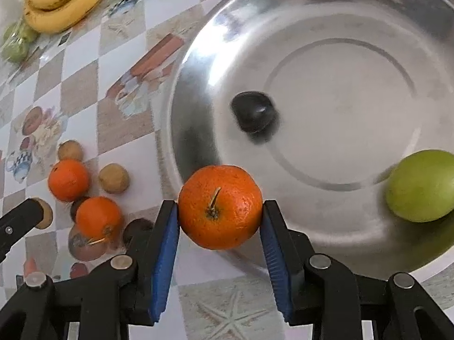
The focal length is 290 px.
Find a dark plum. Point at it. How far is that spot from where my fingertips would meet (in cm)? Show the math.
Where the fingertips would meet: pixel (218, 214), depth: about 12.9 cm
Dark plum: pixel (254, 111), depth: about 18.1 cm
Forward = object depth - fingertip depth = 18.1 - 12.9 = 5.2 cm
Right of the fingertips: about 2.3 cm
Down from the fingertips: about -5.2 cm
Total distance = sqrt(forward^2 + right^2 + down^2) = sqrt(5.2^2 + 2.3^2 + (-5.2)^2) = 7.7 cm
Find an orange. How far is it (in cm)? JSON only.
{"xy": [220, 206], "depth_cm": 10.9}
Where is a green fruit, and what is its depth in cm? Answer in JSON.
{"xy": [428, 186], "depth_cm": 11.2}
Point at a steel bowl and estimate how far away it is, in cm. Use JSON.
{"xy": [334, 39], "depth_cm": 19.8}
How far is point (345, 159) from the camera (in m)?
0.17
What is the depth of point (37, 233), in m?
0.25
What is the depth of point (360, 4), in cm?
19.1
